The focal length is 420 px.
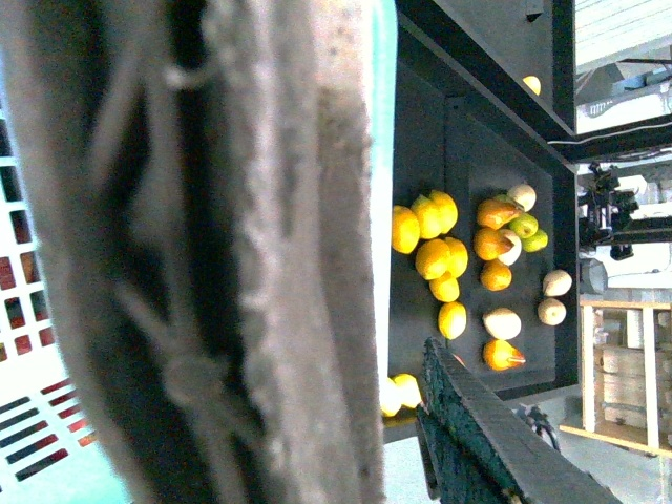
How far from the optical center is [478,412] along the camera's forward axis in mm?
73

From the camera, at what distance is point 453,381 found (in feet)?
0.267

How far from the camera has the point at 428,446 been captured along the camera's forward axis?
0.090m

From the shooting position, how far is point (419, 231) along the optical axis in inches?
31.90

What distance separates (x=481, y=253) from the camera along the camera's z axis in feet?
3.184

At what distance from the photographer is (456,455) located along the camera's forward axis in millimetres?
77

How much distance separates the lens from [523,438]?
2.63 inches

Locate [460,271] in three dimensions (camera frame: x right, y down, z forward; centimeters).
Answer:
(25.3, 2.9, 84.9)

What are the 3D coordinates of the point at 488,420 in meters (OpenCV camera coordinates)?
(0.026, 0.028, 0.071)

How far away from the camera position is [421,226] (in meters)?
0.809

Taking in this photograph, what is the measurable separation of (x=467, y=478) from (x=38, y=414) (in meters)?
0.277

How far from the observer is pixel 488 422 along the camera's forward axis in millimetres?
70

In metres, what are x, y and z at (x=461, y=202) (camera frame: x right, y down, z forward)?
(0.281, -0.122, 0.934)
